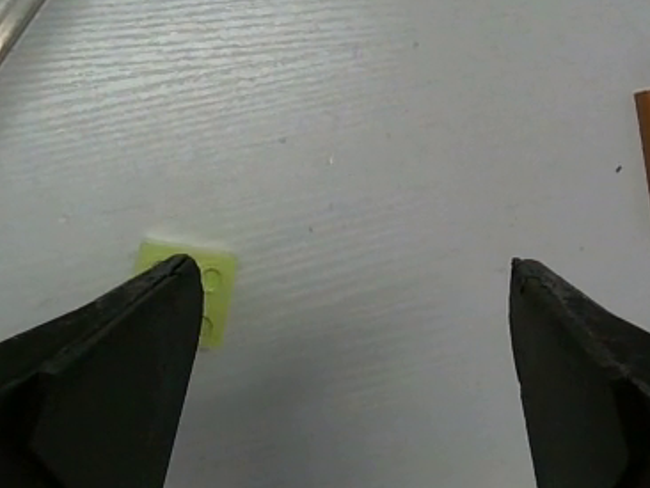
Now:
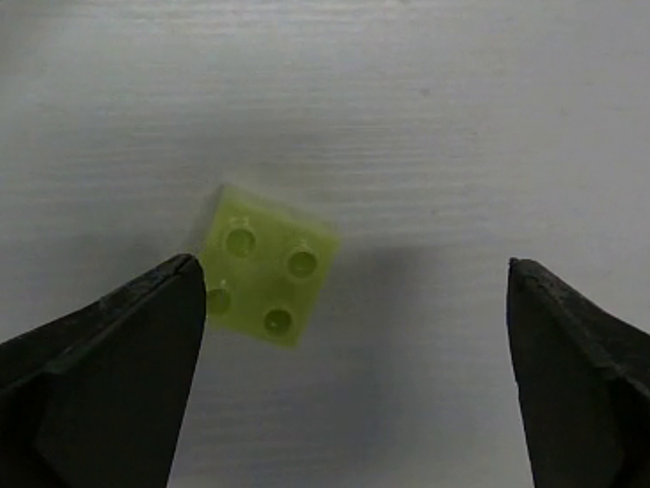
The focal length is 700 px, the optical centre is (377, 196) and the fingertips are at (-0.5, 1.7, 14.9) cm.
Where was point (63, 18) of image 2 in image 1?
out of view
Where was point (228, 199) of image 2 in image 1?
[149, 249]
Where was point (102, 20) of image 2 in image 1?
[29, 136]
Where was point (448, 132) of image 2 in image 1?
[307, 167]
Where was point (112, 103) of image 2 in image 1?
[47, 195]
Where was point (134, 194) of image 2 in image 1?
[76, 260]
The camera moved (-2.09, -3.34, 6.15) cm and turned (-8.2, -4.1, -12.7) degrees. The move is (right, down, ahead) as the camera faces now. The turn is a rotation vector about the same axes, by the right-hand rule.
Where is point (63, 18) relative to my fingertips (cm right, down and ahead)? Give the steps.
In image 1: out of view, so can't triangulate
Depth ≈ 17.1 cm
Right of the camera = (x - centre x) × depth / focal length = (63 - 377) × 17.1 / 700 = -7.7 cm
Down from the camera = (y - centre y) × depth / focal length = (18 - 196) × 17.1 / 700 = -4.3 cm
From the fingertips = (right, down, depth) - fingertips = (-7.7, -4.3, 17.1) - (-0.5, 1.7, 14.9) = (-7.2, -6.0, 2.2) cm
Between the fingers? no
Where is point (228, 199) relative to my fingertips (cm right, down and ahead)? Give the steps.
In image 1: (149, 249)
Lens distortion: small
Without the rotation = (149, 249) rotated by (8.2, 4.1, 12.7) degrees = (207, 104)
Parallax in y = 104 - 199 = -95 px
Pixels from centre = 104 - 196 = -92 px
Depth = (focal length × move down - pixels from centre × move ahead) / parallax = (700 × (-3.34) - (-92) × 6.15) / (-95) = (-2338 - (-565.8)) / (-95) = -1772.2 / (-95) = 18.7 cm
Right of the camera = (x - centre x) × depth / focal length = (228 - 377) × 18.7 / 700 = -4.0 cm
Down from the camera = (y - centre y) × depth / focal length = (199 - 196) × 18.7 / 700 = 0.1 cm
From the fingertips = (right, down, depth) - fingertips = (-4.0, 0.1, 18.7) - (-0.5, 1.7, 14.9) = (-3.5, -1.6, 3.8) cm
Between the fingers? no
